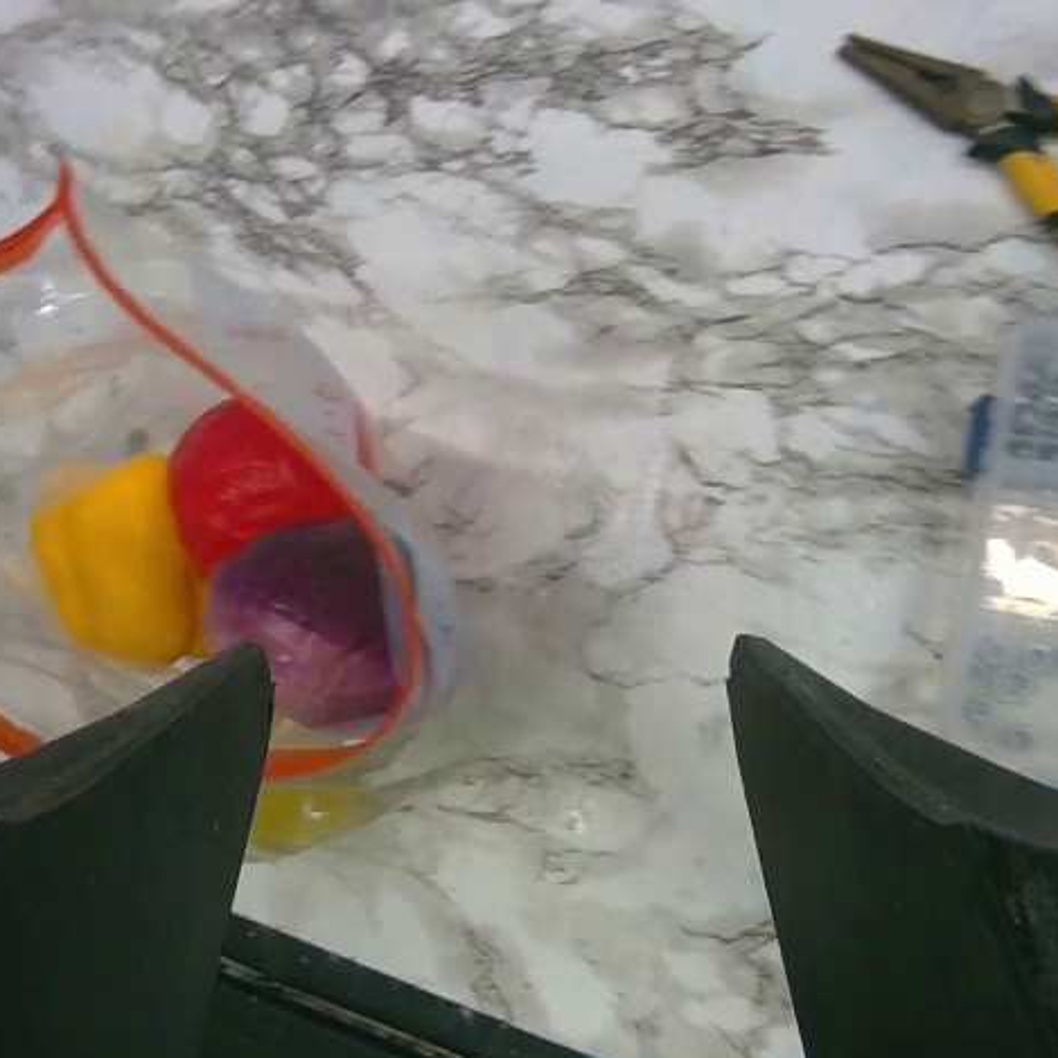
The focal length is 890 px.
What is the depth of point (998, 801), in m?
0.08
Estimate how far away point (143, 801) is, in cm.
10.1
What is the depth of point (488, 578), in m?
0.37
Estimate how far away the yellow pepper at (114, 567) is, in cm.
32.3
